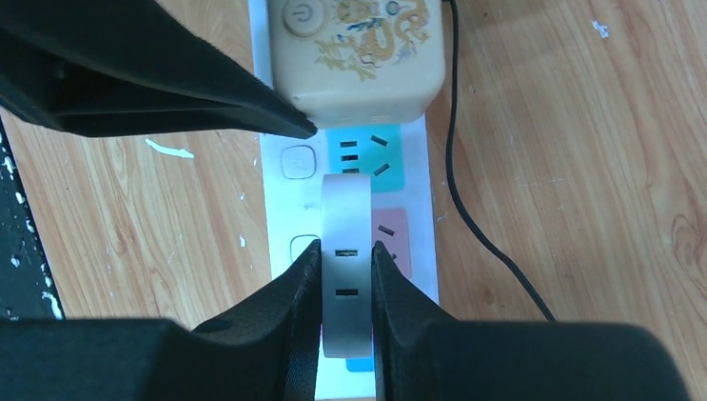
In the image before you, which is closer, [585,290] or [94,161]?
[585,290]

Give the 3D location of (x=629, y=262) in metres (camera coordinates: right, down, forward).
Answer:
(0.137, 0.031, 0.198)

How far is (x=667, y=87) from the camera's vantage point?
189 millimetres

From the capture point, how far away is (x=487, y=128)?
0.684ft

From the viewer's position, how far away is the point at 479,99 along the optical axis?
0.208 m

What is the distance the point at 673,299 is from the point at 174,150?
0.280m

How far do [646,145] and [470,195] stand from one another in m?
0.087

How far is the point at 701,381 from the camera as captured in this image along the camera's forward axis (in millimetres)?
194

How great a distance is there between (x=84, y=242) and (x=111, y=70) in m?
0.234

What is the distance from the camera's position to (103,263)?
0.263 m

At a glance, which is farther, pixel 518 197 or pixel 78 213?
pixel 78 213

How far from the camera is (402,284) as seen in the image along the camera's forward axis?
4.00 inches

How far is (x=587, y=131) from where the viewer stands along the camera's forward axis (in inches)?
7.80

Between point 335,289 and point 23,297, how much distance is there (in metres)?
0.283

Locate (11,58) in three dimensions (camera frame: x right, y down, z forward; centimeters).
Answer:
(-6.7, -2.8, 8.1)

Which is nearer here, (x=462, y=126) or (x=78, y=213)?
(x=462, y=126)

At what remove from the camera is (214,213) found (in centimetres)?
24.4

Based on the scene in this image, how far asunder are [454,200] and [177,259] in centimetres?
16.8

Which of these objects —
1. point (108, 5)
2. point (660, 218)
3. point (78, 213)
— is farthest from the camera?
point (78, 213)

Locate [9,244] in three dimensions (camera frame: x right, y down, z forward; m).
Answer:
(-0.231, 0.029, 0.278)

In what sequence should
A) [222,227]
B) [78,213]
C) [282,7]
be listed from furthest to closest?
[78,213], [222,227], [282,7]

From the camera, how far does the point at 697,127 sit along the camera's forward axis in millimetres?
188

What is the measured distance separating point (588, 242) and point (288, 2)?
177mm
